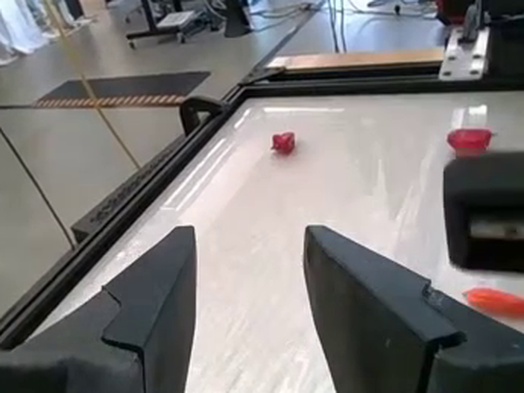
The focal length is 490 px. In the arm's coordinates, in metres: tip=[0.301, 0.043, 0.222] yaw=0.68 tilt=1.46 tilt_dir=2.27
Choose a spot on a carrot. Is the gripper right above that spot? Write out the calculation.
Carrot: at (492, 301)
Where the gripper would land: below the picture
Offset right in the picture ≈ 0.152 m
Offset up in the picture ≈ 0.181 m
Picture right, in the arm's axes = (cos(yaw), sin(yaw)) = (cos(0.68), sin(0.68)) = (0.778, 0.629)
Picture up, in the arm's axes = (-sin(yaw), cos(yaw)) = (-0.629, 0.778)
Move = offset right × picture right + offset up × picture up = 0.152 × (0.778, 0.629) + 0.181 × (-0.629, 0.778) = (0.004, 0.236) m
Target = tip + move = (0.301, 0.043) + (0.004, 0.236) = (0.305, 0.279) m
Length of the move = √(0.004² + 0.236²) = 0.236 m
Lined up (within 0.02 m)? 0.236 ≥ 0.02, so no
